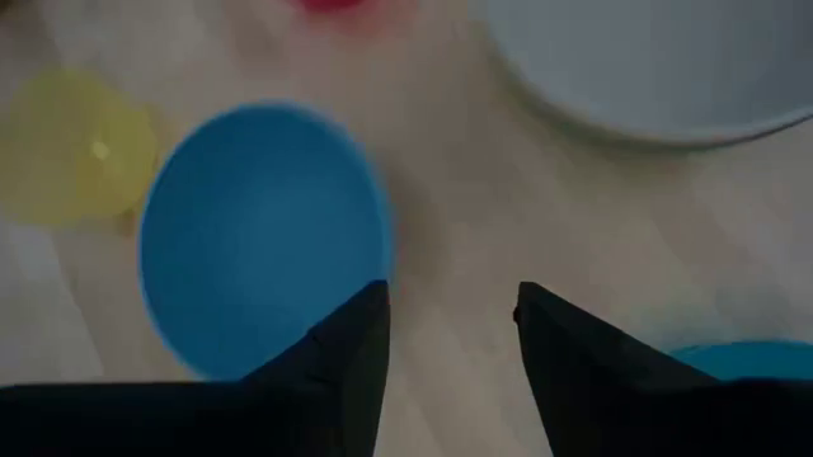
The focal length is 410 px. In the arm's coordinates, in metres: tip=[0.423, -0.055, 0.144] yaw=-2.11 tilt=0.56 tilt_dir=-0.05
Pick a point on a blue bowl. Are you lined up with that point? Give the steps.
Blue bowl: pixel (267, 239)
Spot straight below the gripper: (494, 290)
Gap right in the picture ~ -0.152 m
Gap up in the picture ~ 0.035 m
Picture right, in the arm's axes = (cos(yaw), sin(yaw)) = (cos(-2.11), sin(-2.11)) = (-0.513, -0.858)
Picture up, in the arm's axes = (-sin(yaw), cos(yaw)) = (0.858, -0.513)
Move = gap right * picture right + gap up * picture up = -0.152 * (-0.513, -0.858) + 0.035 * (0.858, -0.513) = (0.108, 0.112) m
Goal = tip + move = (0.423, -0.055) + (0.108, 0.112) = (0.531, 0.057) m
Distance to move = sqrt(0.108**2 + 0.112**2) = 0.156 m
Lined up (within 0.02 m)? 0.156 >= 0.02, so no
